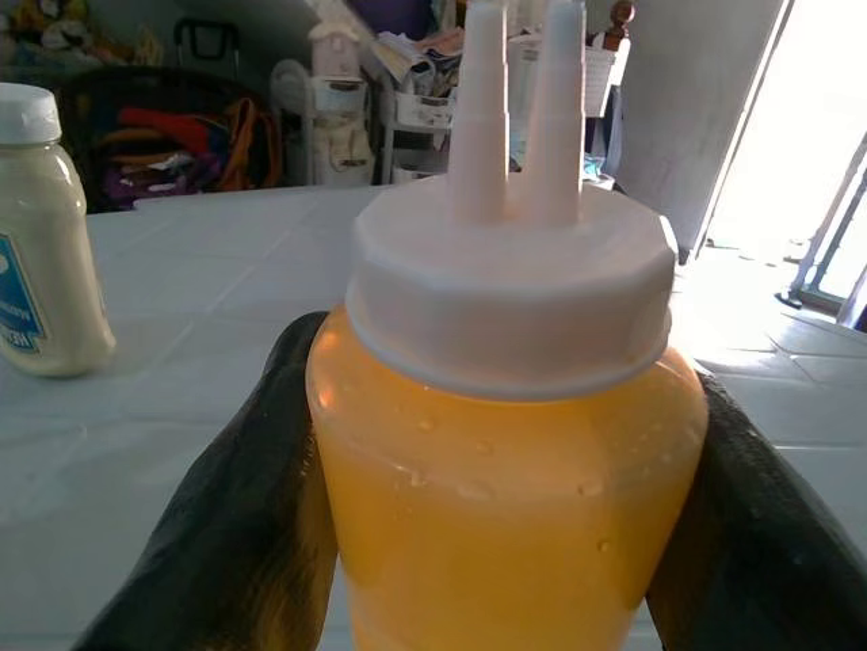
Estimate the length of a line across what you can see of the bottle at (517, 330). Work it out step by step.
True size ~ 4.3 cm
Endpoints: (307, 371), (666, 302)
Apparent size = sqrt((666 - 307)**2 + (371 - 302)**2) = 366 px
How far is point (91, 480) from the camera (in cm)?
23.5
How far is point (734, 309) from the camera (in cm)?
50.2
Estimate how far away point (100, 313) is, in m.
0.298
